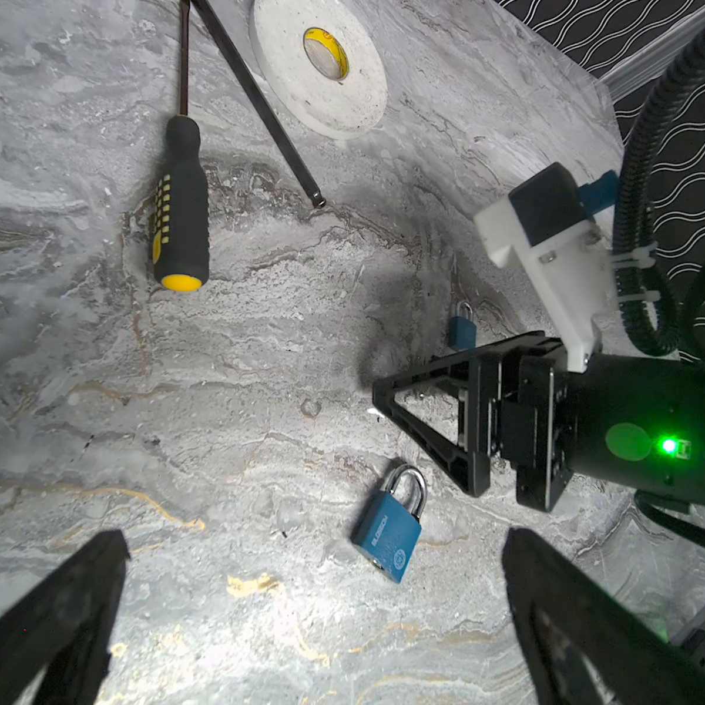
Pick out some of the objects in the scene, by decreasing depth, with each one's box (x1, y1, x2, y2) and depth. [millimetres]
- white tape roll: [249, 0, 387, 139]; 306 mm
- black metal rod: [193, 0, 326, 208]; 257 mm
- blue padlock: [354, 464, 427, 583]; 234 mm
- black yellow screwdriver: [151, 0, 209, 292]; 188 mm

